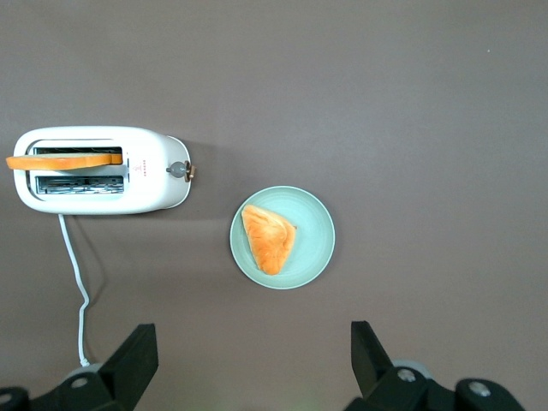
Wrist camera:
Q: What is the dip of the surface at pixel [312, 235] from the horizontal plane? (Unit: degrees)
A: 2°.
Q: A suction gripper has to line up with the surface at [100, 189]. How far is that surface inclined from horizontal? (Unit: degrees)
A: 59°.
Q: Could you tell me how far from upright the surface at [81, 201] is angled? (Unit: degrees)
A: 75°.
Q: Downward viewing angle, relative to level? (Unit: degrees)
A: 85°.
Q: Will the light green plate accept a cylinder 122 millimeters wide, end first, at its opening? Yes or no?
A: Yes.
